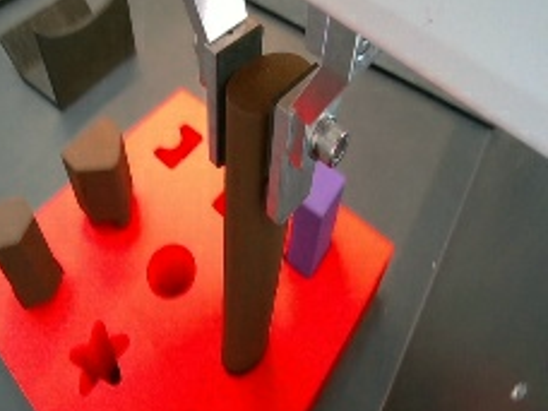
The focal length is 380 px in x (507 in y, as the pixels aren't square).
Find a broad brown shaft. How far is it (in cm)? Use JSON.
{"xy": [253, 243], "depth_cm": 15.9}
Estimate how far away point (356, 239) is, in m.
0.287
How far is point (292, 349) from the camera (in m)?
0.246
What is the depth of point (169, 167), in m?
0.345
